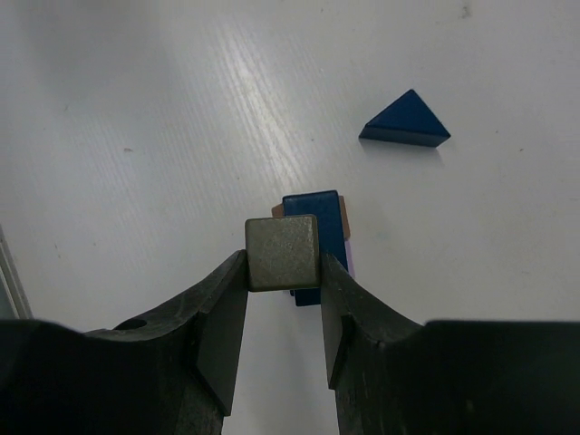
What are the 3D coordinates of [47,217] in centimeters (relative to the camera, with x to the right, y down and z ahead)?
(-18.5, 0.2, 26.0)

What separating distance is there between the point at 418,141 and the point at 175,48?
0.629 ft

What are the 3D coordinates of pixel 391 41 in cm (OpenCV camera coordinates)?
(7.0, -12.9, 26.3)

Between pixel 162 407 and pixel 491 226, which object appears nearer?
pixel 162 407

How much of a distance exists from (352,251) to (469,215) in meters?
0.089

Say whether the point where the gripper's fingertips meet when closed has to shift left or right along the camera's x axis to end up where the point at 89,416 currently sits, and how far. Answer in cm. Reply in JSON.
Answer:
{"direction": "left", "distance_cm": 2.0}

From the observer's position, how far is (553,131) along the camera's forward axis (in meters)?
0.257

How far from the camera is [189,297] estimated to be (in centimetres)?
9.3

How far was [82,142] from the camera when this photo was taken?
0.860 feet

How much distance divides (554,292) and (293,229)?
22.0 centimetres

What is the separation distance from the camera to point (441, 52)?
262 mm

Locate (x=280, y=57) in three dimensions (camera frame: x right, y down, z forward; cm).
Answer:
(-1.3, -11.7, 26.3)

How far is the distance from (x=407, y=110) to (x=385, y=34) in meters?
0.074

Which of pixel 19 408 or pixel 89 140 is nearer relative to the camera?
pixel 19 408

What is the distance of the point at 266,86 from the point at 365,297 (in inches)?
8.19

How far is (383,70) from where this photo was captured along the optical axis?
0.262 m

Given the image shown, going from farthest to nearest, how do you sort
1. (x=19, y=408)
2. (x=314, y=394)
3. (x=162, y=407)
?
(x=314, y=394) → (x=162, y=407) → (x=19, y=408)

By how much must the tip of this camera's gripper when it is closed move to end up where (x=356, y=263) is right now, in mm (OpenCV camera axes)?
(48, 15, 105)

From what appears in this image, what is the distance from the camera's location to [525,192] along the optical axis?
25.5 cm

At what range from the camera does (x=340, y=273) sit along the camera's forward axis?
0.376 feet

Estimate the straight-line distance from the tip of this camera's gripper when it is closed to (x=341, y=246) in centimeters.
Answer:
4.7

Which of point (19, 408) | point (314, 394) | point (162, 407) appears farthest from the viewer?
point (314, 394)

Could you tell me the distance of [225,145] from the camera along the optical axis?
0.260 metres

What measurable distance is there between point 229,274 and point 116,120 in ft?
0.683

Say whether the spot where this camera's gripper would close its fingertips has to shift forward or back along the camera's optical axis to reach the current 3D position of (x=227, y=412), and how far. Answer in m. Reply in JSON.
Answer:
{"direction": "back", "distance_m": 0.042}

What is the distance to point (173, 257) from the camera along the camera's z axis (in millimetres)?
256

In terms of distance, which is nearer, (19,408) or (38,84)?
(19,408)
